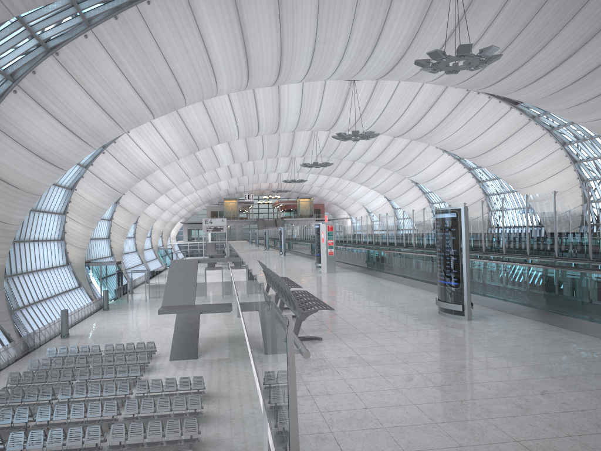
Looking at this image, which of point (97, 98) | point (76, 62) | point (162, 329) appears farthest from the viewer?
point (162, 329)

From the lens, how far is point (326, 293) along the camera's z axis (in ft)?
42.3

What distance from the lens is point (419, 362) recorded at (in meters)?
5.98

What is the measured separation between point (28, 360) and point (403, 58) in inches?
1091

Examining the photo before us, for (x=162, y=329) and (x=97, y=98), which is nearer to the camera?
(x=97, y=98)

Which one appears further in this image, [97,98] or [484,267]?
[97,98]

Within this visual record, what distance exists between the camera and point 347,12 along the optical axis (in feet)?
90.0

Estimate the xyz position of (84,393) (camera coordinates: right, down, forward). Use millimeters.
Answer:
(-8279, 6432, 19978)

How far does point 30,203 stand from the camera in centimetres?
3054

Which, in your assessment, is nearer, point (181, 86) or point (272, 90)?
point (181, 86)

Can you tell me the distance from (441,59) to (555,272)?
18046 millimetres

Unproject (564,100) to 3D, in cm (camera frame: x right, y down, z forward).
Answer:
(1811, -856, 3574)

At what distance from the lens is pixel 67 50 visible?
24393 mm

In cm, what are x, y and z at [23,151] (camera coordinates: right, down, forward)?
(-1450, -385, 2722)

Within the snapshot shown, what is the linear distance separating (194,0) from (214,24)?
1.76m

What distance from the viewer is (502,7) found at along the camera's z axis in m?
28.0

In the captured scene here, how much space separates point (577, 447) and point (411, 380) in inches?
73.4

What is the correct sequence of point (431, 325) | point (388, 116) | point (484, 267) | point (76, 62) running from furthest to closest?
1. point (388, 116)
2. point (76, 62)
3. point (484, 267)
4. point (431, 325)

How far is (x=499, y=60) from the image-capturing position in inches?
1265

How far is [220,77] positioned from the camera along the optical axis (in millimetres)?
30483

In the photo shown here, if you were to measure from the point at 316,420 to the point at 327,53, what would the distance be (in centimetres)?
2878

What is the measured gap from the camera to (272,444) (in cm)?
411

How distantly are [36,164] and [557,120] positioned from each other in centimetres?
4131
